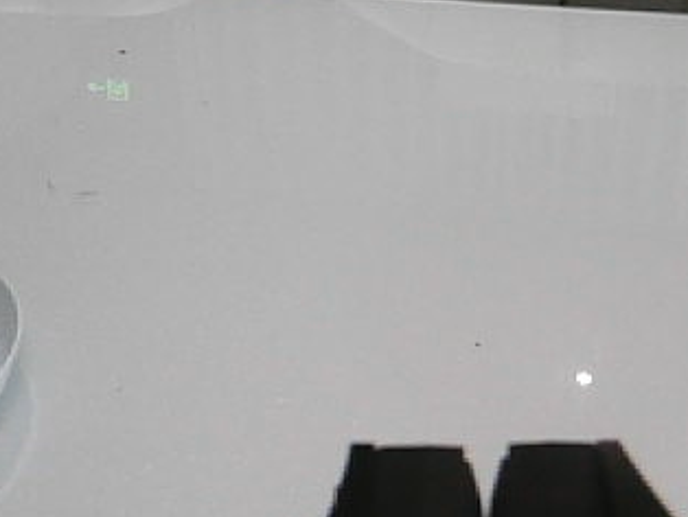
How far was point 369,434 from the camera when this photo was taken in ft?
1.324

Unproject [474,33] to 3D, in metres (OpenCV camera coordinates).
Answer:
(0.100, -0.173, 0.821)

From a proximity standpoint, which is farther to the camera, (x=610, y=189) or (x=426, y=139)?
(x=426, y=139)

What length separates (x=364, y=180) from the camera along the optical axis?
0.595 metres

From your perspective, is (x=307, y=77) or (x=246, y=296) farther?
(x=307, y=77)

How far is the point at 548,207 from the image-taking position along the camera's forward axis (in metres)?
0.563

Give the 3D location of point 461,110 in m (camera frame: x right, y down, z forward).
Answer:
(0.075, -0.095, 0.685)

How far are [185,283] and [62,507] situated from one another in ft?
0.473

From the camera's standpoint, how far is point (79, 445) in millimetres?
404

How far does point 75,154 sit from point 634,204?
311 millimetres

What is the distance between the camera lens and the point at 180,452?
0.398 m

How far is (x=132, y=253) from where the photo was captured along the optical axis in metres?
0.527

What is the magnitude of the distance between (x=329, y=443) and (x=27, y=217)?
0.237 meters

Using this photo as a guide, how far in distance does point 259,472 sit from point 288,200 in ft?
0.703

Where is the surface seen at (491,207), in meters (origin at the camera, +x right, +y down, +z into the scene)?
(0.078, -0.027, 0.564)

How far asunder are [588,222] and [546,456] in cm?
45.6

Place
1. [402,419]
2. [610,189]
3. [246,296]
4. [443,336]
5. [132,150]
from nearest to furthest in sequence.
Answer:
[402,419] → [443,336] → [246,296] → [610,189] → [132,150]

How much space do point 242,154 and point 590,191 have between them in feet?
0.652

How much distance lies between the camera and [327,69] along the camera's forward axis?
75.0cm

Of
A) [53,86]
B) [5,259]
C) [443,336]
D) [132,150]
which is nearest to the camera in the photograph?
[443,336]

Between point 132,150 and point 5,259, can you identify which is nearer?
point 5,259

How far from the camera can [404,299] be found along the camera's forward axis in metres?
0.485

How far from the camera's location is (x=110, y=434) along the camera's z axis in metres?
0.408
